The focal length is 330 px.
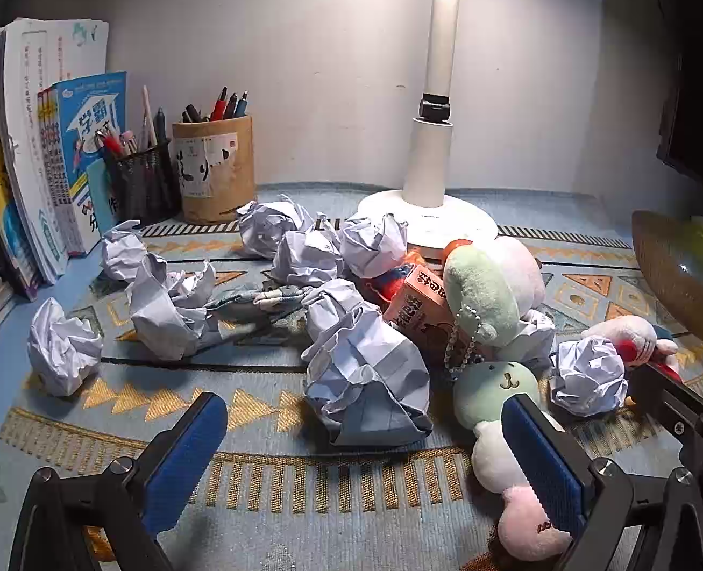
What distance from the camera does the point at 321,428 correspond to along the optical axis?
161 millimetres

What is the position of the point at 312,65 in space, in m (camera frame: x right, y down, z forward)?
(-0.049, -0.272, 0.342)

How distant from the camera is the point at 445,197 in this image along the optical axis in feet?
1.319

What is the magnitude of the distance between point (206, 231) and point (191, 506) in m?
0.294

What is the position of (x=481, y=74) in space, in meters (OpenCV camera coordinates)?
(0.167, -0.280, 0.347)

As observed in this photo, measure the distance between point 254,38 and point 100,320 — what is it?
0.357 metres

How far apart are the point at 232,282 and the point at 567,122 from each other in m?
0.501

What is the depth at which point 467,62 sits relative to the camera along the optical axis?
1.110 ft

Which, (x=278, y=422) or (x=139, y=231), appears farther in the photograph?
(x=139, y=231)

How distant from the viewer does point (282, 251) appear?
0.246 meters

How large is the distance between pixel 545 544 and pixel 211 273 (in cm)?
22.7

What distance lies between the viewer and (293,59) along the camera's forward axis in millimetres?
335

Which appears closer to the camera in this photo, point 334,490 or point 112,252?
point 334,490

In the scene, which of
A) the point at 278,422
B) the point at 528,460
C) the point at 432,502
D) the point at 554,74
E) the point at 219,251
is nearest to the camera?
the point at 528,460

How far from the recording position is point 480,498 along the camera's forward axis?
4.97 inches

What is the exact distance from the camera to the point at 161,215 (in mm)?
373

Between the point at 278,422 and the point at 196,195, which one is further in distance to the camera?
the point at 196,195

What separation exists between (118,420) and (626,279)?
0.508 metres

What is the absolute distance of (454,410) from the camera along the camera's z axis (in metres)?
0.160

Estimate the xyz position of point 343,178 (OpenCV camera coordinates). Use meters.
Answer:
(-0.011, -0.145, 0.430)

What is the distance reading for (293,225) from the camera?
27.7cm

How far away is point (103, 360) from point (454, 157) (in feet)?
1.494

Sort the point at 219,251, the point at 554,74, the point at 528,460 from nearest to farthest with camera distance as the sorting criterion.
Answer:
1. the point at 528,460
2. the point at 219,251
3. the point at 554,74
